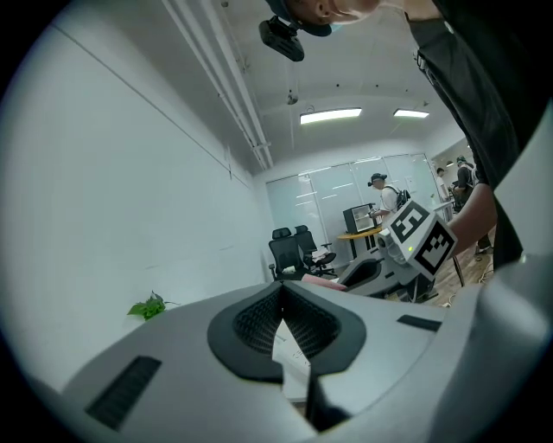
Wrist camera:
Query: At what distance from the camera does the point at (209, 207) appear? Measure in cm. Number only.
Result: 115.3
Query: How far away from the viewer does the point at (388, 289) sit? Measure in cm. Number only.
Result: 13.2
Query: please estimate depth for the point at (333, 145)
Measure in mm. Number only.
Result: 2959
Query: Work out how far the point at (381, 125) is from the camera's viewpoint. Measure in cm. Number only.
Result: 280.2
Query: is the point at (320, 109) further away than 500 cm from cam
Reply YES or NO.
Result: NO
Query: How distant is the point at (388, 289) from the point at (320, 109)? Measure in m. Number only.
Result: 3.374
